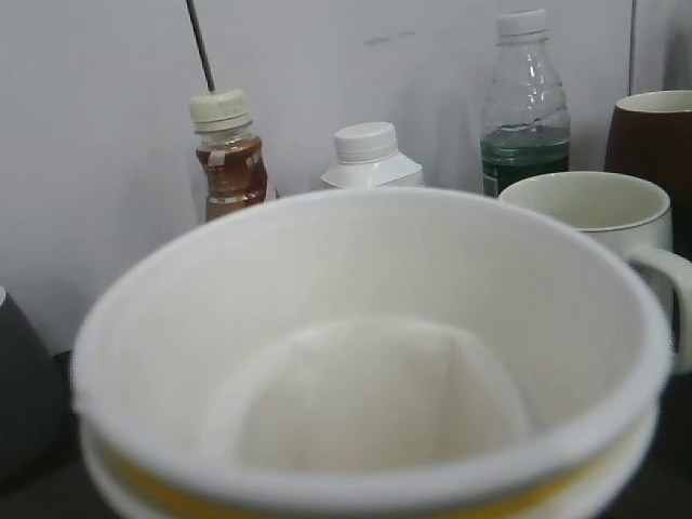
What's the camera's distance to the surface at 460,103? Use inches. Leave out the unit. 17.8
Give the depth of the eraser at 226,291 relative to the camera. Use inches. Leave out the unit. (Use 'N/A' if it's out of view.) N/A
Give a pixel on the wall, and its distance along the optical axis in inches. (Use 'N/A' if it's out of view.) 97,161, 13.8 inches
